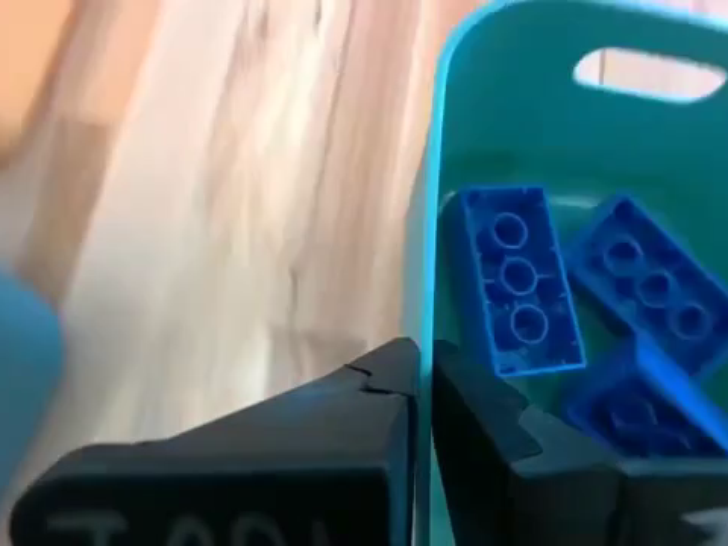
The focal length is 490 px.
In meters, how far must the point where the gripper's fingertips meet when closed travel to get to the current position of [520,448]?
0.05

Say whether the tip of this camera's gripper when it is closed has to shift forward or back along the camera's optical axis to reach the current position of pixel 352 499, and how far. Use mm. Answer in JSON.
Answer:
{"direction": "back", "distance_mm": 74}

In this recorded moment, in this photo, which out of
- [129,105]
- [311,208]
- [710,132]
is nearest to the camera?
[710,132]

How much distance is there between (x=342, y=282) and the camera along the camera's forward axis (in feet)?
0.69

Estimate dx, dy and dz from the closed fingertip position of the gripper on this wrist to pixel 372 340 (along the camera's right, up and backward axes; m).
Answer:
(-0.010, -0.008, -0.094)

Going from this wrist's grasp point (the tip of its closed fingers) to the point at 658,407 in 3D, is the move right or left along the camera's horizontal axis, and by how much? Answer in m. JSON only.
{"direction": "right", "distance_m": 0.081}

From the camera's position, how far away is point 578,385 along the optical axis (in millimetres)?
168

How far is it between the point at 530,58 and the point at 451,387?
0.355 ft

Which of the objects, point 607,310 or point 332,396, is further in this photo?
point 607,310

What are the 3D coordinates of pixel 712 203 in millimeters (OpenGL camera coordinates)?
(134, 27, -184)

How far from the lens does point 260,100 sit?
23.7 cm

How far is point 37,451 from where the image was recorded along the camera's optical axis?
197 mm

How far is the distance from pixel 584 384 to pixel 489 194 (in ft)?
0.24

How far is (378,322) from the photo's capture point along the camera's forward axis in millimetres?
205

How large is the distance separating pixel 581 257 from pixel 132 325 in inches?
7.26

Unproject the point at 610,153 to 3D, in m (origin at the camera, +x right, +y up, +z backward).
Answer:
(0.093, 0.045, -0.182)

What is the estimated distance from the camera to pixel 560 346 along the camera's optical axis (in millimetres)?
160

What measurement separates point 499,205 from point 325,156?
0.296ft

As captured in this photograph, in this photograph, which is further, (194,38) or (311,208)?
(194,38)

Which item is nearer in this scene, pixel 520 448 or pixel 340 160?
pixel 520 448

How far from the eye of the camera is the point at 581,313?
0.18 meters

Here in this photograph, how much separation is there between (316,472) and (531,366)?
13.7 cm

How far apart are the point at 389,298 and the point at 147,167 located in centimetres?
13.0

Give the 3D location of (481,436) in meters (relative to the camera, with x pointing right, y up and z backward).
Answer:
(0.016, -0.022, -0.065)

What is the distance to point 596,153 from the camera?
0.601ft

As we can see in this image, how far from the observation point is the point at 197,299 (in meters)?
0.21

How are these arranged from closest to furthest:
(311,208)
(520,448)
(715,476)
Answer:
1. (715,476)
2. (520,448)
3. (311,208)
